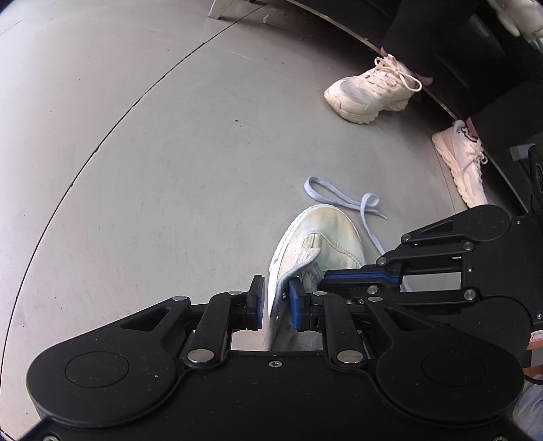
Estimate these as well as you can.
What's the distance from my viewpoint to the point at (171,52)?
31.8 cm.
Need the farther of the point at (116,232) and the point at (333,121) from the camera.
The point at (333,121).
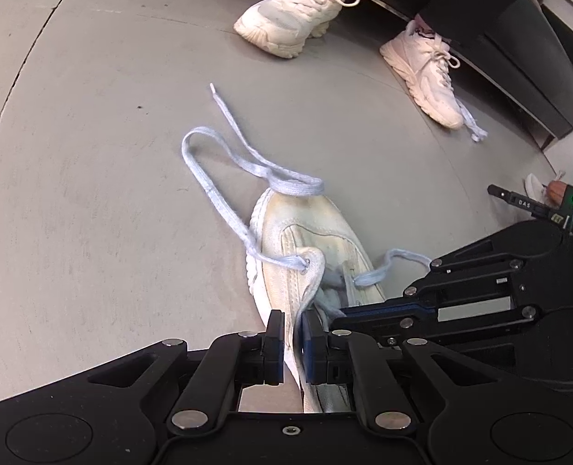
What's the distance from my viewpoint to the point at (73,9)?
28.8 cm.
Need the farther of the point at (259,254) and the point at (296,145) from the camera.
The point at (296,145).
